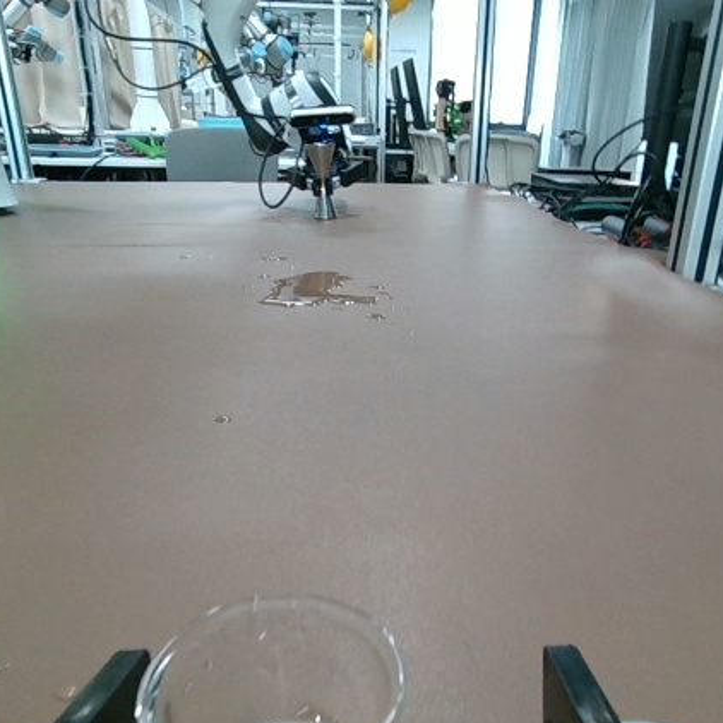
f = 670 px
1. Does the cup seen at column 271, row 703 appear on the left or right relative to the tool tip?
left
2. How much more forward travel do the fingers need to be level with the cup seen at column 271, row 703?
1.2 cm
